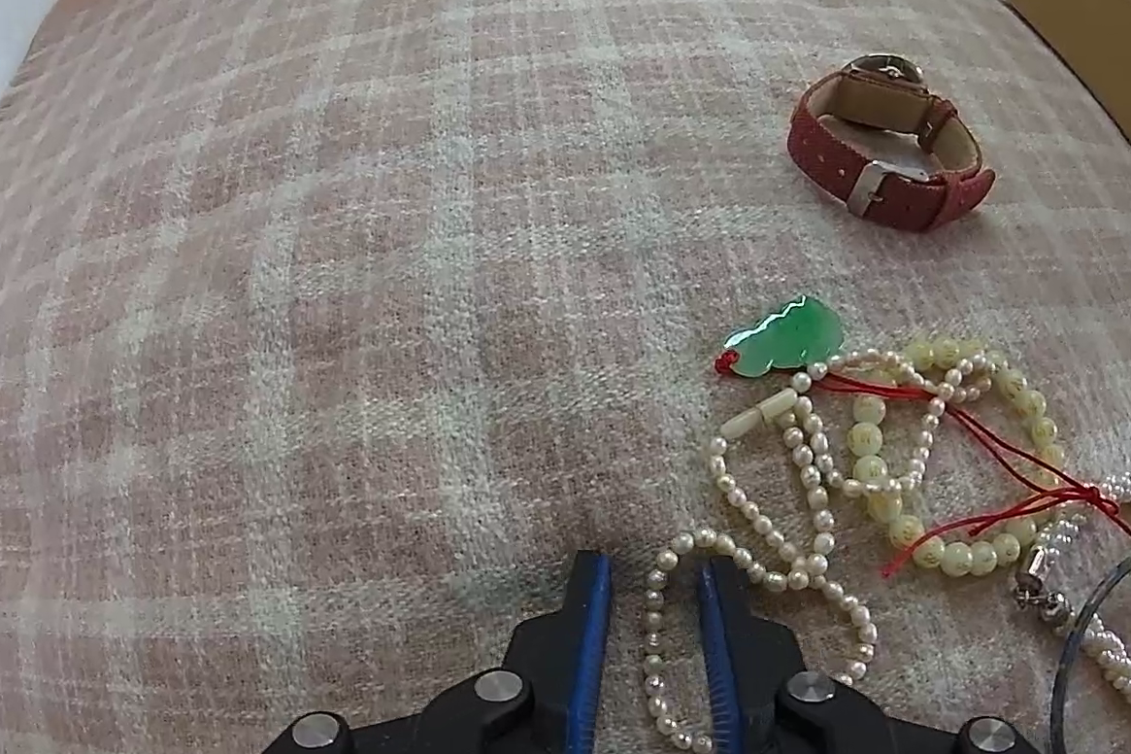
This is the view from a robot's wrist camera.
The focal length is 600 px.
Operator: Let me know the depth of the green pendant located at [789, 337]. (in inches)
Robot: 5.4 in
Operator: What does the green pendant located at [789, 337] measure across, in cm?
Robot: 1.4 cm
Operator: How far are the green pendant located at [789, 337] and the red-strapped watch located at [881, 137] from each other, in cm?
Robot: 9.2 cm
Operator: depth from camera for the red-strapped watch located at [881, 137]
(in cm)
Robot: 17.1 cm
